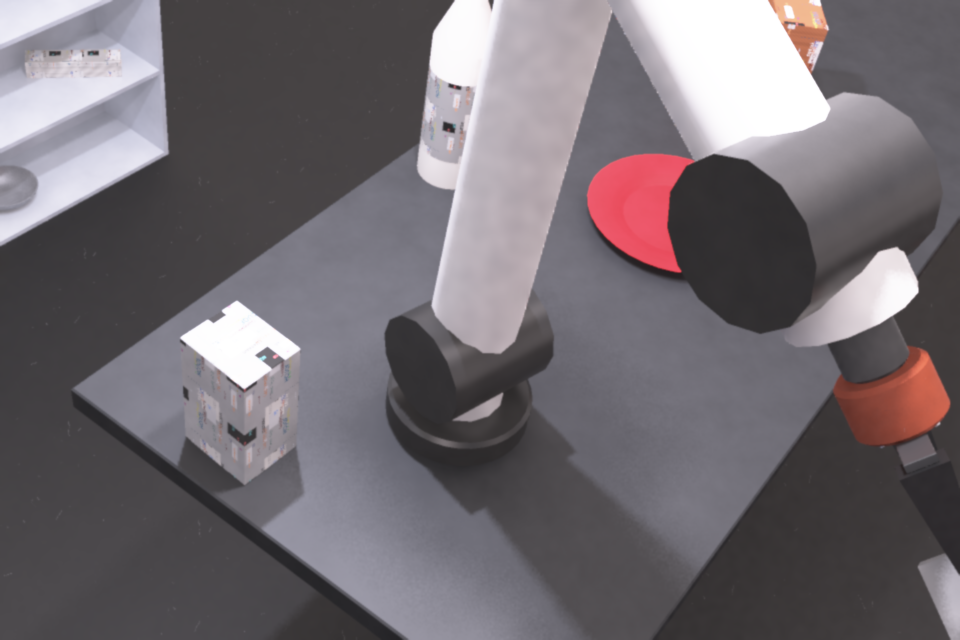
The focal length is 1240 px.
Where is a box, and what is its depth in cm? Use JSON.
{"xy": [240, 391], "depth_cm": 105.6}
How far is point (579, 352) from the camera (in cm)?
132.4
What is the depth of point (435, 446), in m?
1.177
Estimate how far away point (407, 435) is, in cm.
119.0
